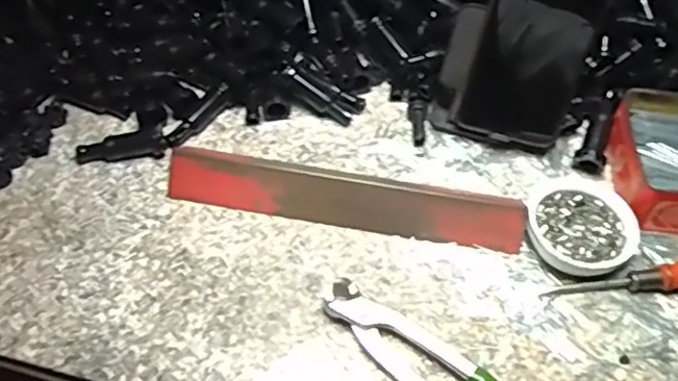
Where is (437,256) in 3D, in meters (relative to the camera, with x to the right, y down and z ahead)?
(0.071, 0.047, 0.479)

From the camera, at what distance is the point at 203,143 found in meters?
0.538

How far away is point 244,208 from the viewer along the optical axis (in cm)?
49.8

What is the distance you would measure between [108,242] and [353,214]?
0.178 metres

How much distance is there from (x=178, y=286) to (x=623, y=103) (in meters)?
0.366

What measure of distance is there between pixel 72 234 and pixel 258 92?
0.185 meters

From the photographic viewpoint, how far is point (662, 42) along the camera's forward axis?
1.811 ft

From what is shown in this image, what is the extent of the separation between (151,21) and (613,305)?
43.3 cm

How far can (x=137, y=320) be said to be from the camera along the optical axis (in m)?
0.442

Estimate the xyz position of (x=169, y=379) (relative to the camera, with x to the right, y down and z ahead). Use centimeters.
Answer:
(-10.7, 11.9, 42.0)

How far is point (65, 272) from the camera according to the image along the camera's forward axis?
0.462 m

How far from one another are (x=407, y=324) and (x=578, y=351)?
0.372ft

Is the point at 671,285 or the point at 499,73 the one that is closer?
the point at 671,285

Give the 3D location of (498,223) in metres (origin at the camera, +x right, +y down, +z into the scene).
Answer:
(0.115, 0.023, 0.482)

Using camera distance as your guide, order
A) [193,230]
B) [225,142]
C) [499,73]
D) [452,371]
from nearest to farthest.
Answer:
[452,371] < [193,230] < [225,142] < [499,73]

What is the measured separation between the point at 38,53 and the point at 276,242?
28.4 centimetres

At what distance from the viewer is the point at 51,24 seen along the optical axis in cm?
59.1

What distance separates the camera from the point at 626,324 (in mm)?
453

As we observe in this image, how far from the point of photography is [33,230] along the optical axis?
48.3 cm

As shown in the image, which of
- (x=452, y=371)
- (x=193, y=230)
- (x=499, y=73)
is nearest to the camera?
(x=452, y=371)

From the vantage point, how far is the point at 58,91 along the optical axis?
0.547 meters

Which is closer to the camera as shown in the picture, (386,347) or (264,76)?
(386,347)

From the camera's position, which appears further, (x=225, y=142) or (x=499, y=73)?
(x=499, y=73)
